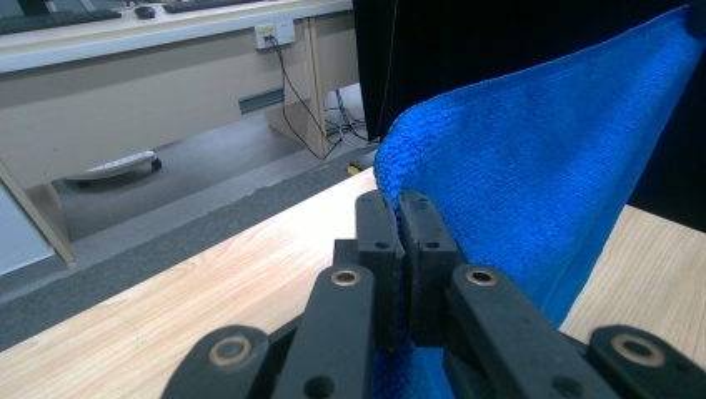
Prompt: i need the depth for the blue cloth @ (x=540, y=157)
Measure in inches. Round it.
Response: roughly 7 in

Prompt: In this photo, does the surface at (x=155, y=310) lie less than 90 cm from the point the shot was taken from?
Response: yes

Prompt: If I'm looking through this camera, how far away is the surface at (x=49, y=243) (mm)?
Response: roughly 1233 mm

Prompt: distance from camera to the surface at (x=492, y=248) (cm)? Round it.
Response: roughly 16 cm

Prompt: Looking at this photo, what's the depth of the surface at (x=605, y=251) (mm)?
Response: roughly 439 mm

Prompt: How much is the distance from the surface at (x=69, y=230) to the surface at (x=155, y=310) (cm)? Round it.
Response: roughly 141 cm

